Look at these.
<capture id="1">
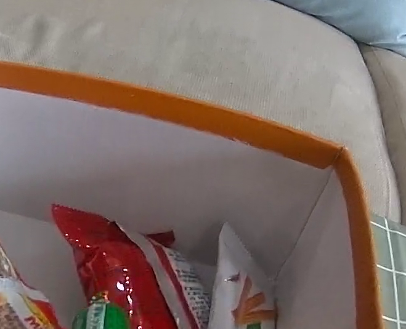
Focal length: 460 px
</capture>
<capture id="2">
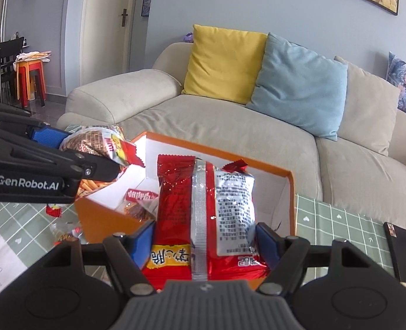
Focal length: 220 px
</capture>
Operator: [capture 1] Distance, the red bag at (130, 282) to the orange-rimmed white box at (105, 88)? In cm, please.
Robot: Approx. 9.6cm.
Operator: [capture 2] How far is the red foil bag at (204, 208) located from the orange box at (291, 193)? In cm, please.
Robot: Approx. 24.2cm.
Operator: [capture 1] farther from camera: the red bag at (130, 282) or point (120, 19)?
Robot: Point (120, 19).
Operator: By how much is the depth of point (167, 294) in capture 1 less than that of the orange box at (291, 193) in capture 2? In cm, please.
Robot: 11.0cm.
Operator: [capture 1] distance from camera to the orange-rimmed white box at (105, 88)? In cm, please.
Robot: Approx. 22.4cm.
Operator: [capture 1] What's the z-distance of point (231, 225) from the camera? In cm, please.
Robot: Approx. 26.8cm.
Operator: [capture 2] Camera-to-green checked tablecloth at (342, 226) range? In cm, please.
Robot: Approx. 42.3cm.
